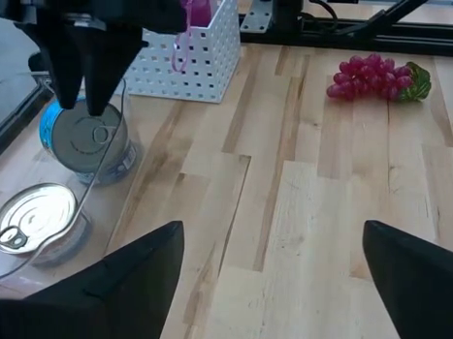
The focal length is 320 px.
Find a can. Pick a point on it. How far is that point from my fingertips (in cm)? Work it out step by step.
Where the fingertips would meet: pixel (276, 232), depth ≈ 11.0 cm
Can: pixel (36, 217), depth ≈ 32.9 cm
Ahead = object depth - fingertip depth = 32.9 - 11.0 = 21.9 cm
Right of the fingertips ≈ -23.3 cm
Down from the fingertips ≈ 2.4 cm
Straight-line distance = sqrt(ahead^2 + right^2 + down^2) = sqrt(21.9^2 + (-23.3)^2 + 2.4^2) = 32.1 cm
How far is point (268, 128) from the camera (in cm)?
45.5
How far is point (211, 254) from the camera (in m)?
0.341
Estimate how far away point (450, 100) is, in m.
0.472
